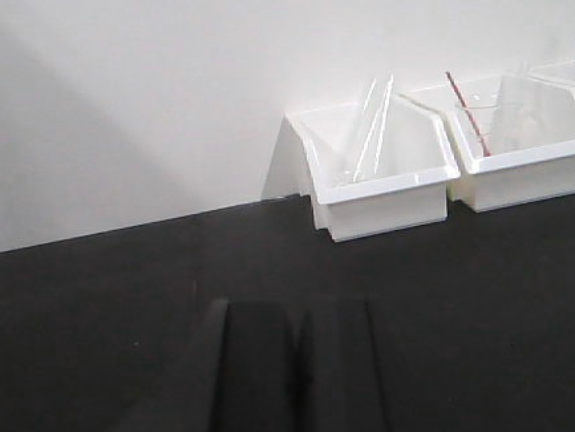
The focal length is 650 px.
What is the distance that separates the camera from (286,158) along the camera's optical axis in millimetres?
903

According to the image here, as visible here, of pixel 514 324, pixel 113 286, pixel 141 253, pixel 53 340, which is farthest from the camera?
pixel 141 253

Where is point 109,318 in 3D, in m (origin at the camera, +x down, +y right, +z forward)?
(0.097, -0.169, 0.638)

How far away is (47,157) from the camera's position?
0.859 meters

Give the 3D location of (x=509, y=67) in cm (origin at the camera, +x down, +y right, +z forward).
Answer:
(-20.7, 30.9, 90.4)

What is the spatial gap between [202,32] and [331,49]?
170mm

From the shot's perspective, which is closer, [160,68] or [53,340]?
[53,340]

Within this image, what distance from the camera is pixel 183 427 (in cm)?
8.2

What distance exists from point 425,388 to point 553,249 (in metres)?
0.240

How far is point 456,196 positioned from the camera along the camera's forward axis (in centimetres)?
76.5

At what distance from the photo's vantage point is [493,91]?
0.898 m

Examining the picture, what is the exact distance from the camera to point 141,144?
0.870 metres

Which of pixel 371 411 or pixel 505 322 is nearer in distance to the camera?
pixel 371 411

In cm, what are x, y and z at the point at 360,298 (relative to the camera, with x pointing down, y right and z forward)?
(7.3, 6.5, 59.0)

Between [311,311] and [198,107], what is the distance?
781 millimetres

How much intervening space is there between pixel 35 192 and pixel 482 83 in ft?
2.035

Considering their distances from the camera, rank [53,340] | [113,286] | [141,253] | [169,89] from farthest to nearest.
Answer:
1. [169,89]
2. [141,253]
3. [113,286]
4. [53,340]

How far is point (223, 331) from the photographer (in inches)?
4.14

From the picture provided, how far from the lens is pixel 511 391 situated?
43.0 cm

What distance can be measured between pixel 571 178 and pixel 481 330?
309 millimetres

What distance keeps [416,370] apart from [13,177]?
2.012ft

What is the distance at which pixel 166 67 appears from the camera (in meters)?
0.843
